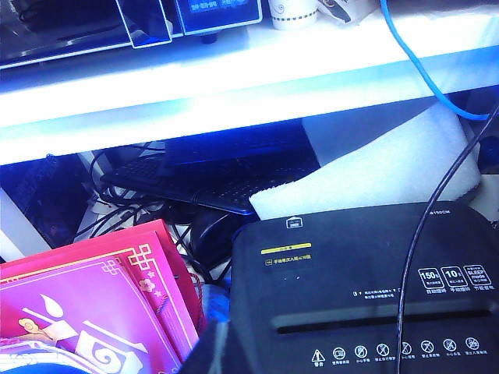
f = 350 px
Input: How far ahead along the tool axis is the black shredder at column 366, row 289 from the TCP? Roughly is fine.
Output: Approximately 22 centimetres.
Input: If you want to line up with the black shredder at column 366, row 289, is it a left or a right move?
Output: Right.
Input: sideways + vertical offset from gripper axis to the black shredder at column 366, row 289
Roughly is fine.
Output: Right: 13 centimetres, down: 22 centimetres.
